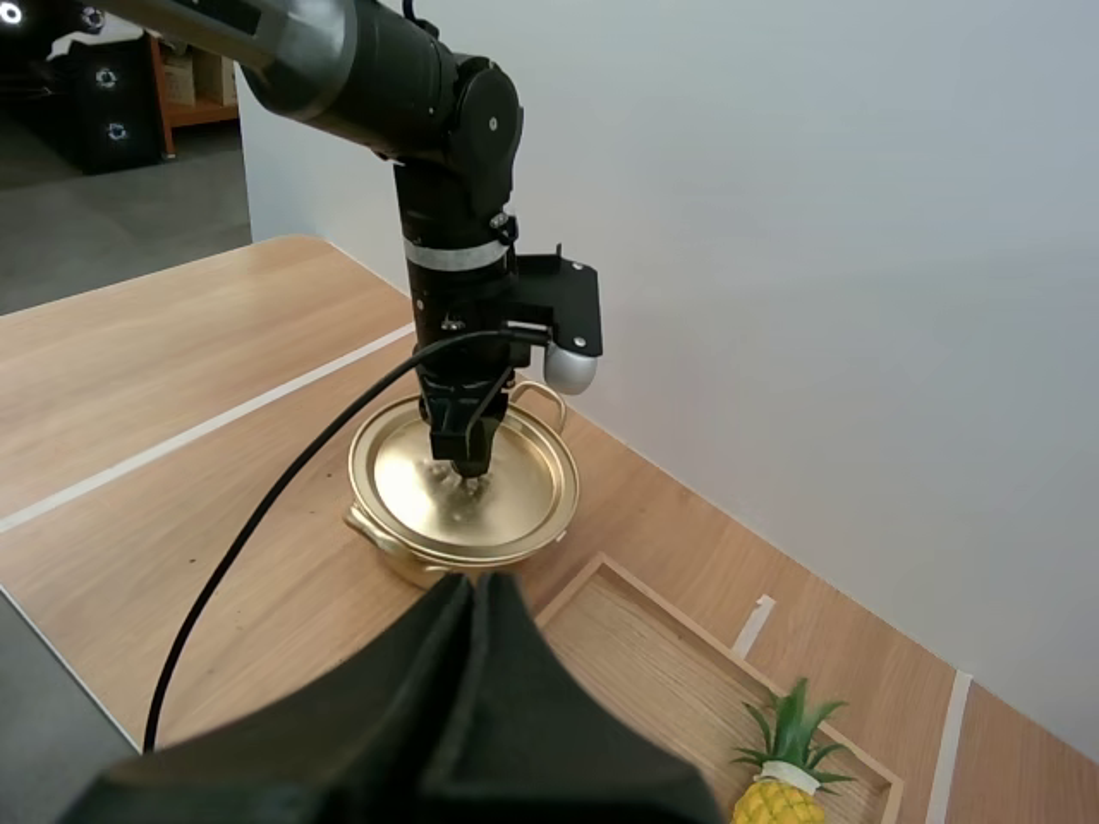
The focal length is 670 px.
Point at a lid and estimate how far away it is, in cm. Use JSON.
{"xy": [490, 519], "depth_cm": 46.7}
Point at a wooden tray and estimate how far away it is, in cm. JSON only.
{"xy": [655, 668], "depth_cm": 48.2}
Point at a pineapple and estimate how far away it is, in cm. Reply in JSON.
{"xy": [780, 797], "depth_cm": 38.3}
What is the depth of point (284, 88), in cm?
26.4
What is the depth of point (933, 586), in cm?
53.7
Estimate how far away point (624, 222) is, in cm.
55.3
